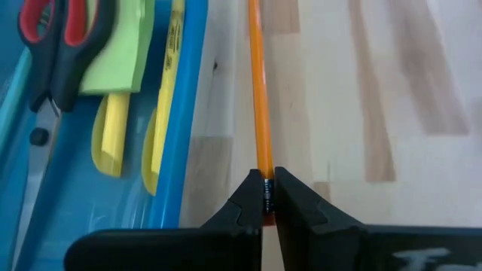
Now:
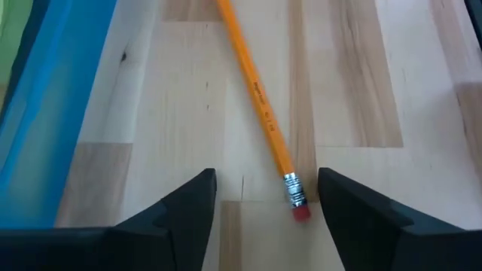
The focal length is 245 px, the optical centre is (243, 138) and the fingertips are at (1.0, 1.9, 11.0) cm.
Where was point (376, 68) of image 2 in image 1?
[435, 64]
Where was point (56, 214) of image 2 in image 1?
[181, 199]
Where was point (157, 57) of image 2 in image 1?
[243, 65]
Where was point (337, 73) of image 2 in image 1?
[400, 70]
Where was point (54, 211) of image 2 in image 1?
[180, 198]
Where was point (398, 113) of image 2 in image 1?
[461, 100]
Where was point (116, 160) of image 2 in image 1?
[220, 151]
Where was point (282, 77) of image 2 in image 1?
[352, 77]
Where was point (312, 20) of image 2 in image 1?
[372, 21]
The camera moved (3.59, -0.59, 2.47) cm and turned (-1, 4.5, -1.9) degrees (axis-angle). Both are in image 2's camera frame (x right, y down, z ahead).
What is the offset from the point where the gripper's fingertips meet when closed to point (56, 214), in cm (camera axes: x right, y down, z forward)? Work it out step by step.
Match in image 1: (181, 199)
Lens distortion: small
Corrected for the turn = (181, 199) rotated by (1, -4.5, 1.9) degrees = (158, 193)
Disparity in x = 158 - 56 = 102 px
Pixels from centre = 158 - 243 = -85 px
Depth = (focal length × move right - pixels from centre × move ahead) / disparity = (245 × 3.59 - (-85) × 2.47) / 102 = (879.55 - (-209.95)) / 102 = 1089.5 / 102 = 10.7 cm
Right of the camera ≈ -8.3 cm
Down from the camera ≈ 3.4 cm
Offset = (right, down, depth) - fingertips = (-8.3, 3.4, 10.7) - (1.0, 1.9, 11.0) = (-9.3, 1.5, -0.3) cm
Would the fingertips close on that exact spot? no
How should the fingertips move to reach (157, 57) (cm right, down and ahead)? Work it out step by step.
Match in image 1: (243, 65)
Lens distortion: small
Corrected for the turn = (243, 65) rotated by (1, -4.5, 1.9) degrees = (226, 60)
Disparity in x = 226 - 157 = 69 px
Pixels from centre = 226 - 243 = -17 px
Depth = (focal length × move right - pixels from centre × move ahead) / disparity = (245 × 3.59 - (-17) × 2.47) / 69 = (879.55 - (-41.99)) / 69 = 921.54 / 69 = 13.4 cm
Right of the camera = (x - centre x) × depth / focal length = (157 - 243) × 13.4 / 245 = -4.7 cm
Down from the camera = (y - centre y) × depth / focal length = (57 - 138) × 13.4 / 245 = -4.4 cm
Offset = (right, down, depth) - fingertips = (-4.7, -4.4, 13.4) - (1.0, 1.9, 11.0) = (-5.7, -6.3, 2.4) cm
Would the fingertips close on that exact spot? no
